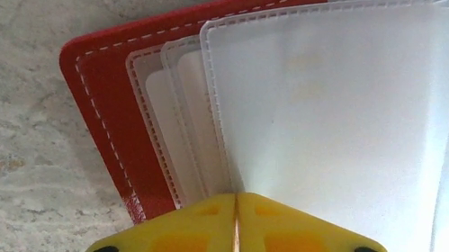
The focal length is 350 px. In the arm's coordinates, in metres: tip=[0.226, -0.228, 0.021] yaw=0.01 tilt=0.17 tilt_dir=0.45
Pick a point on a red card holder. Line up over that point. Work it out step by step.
Red card holder: at (94, 58)
Where the gripper would land: (231, 189)
Offset right in the image ≈ -0.031 m
Offset up in the image ≈ 0.043 m
Image right, in the arm's axes = (cos(yaw), sin(yaw)) = (cos(0.01), sin(0.01)) = (1.000, 0.010)
Image up, in the arm's axes = (-sin(yaw), cos(yaw)) = (-0.010, 1.000)
Move = offset right × image right + offset up × image up = -0.031 × (1.000, 0.010) + 0.043 × (-0.010, 1.000) = (-0.031, 0.043) m
Target = tip + move = (0.226, -0.228) + (-0.031, 0.043) = (0.195, -0.185) m
Length of the move = √((-0.031)² + 0.043²) = 0.053 m
Lined up to begin with (within 0.02 m)? 0.053 ≥ 0.02, so no
